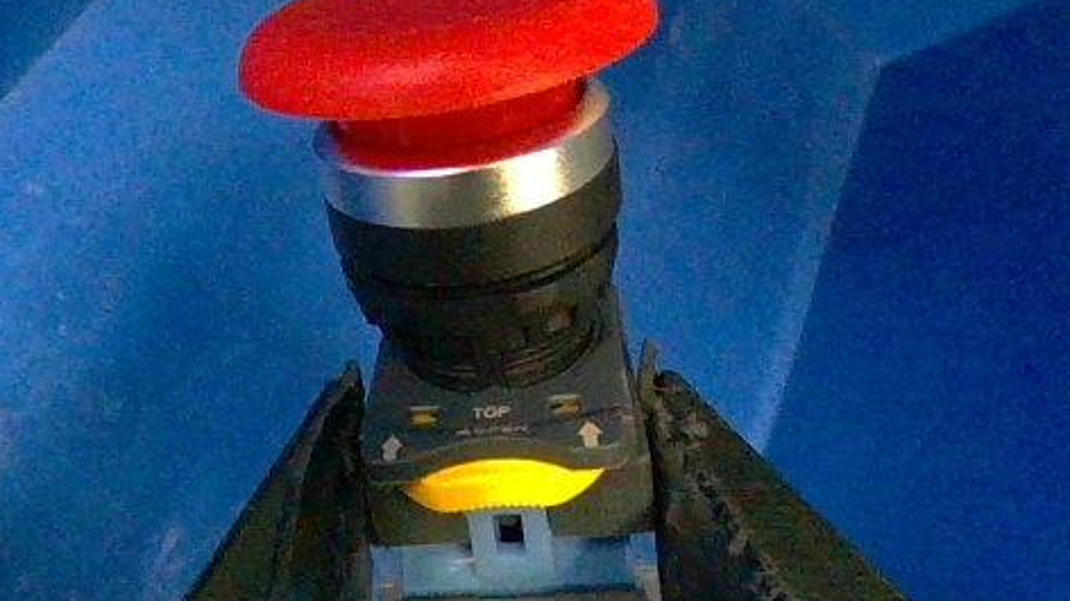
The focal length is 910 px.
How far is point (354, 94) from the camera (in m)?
0.077
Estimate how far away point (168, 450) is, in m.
0.272
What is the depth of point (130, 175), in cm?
29.0
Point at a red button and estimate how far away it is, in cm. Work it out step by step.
Position in the image: (452, 51)
Opposite edges: (240, 79), (654, 23)
Span in the image = √((654 − 240)² + (79 − 23)²) = 418 px
Actual span ≈ 3.8 cm
Depth = focal length × actual span ÷ span in the image = 910 × 3.8 ÷ 418 = 8.3 cm
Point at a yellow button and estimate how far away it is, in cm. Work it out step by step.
Position in the image: (497, 481)
Opposite edges: (404, 489), (597, 478)
Span in the image = √((597 − 404)² + (489 − 478)²) = 193 px
Actual span ≈ 1.8 cm
Depth = focal length × actual span ÷ span in the image = 910 × 1.8 ÷ 193 = 8.5 cm
